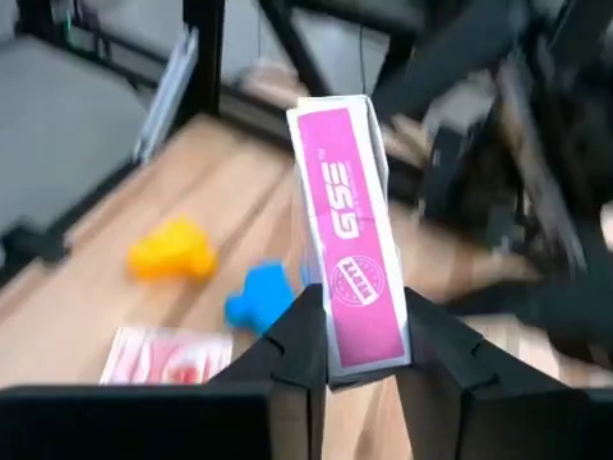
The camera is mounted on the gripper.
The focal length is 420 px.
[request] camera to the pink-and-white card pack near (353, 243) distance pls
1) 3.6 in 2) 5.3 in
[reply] 1) 3.6 in
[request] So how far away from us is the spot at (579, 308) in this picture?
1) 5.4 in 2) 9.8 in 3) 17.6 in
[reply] 1) 5.4 in
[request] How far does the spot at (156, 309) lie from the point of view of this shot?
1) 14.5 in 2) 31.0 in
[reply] 1) 14.5 in
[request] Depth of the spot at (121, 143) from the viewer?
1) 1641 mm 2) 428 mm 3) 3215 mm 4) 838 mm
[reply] 1) 1641 mm
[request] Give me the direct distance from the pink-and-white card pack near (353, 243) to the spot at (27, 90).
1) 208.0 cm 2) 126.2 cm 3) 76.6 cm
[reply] 1) 208.0 cm
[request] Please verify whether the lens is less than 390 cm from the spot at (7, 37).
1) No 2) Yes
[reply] 2) Yes
